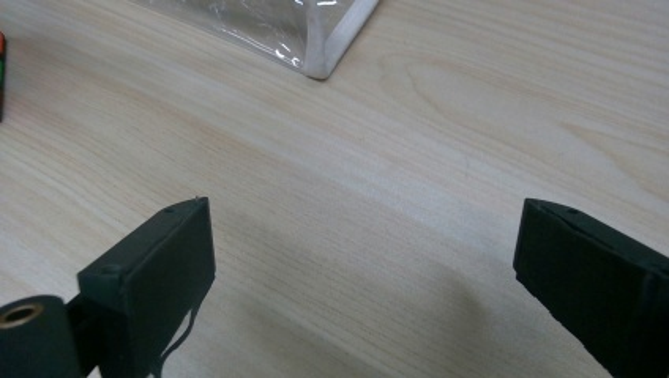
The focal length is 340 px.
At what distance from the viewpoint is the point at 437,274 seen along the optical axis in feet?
0.375

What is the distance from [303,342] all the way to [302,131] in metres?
0.079

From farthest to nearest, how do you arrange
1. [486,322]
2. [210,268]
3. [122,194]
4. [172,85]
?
[172,85] > [122,194] > [486,322] > [210,268]

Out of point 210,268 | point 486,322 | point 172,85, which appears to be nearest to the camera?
point 210,268

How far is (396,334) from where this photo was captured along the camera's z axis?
10.6 cm

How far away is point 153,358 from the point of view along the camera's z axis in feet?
0.206

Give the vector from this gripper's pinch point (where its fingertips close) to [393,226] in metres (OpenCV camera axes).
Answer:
(0.012, 0.007, 0.010)

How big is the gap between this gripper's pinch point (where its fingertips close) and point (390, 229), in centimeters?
1.6

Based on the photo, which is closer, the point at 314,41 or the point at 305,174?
the point at 305,174

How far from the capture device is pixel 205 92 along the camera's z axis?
150 millimetres

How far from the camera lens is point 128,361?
0.057 meters

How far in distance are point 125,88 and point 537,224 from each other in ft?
0.544

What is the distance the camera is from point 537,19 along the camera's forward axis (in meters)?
0.173

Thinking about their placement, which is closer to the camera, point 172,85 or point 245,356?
point 245,356

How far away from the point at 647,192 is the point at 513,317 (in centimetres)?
7.5

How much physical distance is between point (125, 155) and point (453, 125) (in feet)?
0.438

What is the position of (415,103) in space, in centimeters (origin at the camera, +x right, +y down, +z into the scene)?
(3.5, -3.7, 14.7)

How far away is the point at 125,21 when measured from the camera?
17.2cm

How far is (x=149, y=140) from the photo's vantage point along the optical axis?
0.139 metres

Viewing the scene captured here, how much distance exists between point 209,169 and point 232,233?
29 mm

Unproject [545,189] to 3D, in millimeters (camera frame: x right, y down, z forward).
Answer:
(80, 0, 129)

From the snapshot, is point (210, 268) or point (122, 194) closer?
point (210, 268)

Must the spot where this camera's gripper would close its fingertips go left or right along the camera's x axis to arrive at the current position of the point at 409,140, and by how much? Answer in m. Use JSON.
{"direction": "right", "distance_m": 0.022}

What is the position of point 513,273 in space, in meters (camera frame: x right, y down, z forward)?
(0.060, 0.028, 0.114)

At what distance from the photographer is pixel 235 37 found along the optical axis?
164 mm

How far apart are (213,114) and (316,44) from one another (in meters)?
0.055

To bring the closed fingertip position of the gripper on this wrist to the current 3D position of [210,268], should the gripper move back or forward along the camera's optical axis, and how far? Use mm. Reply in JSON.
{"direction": "back", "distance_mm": 29}
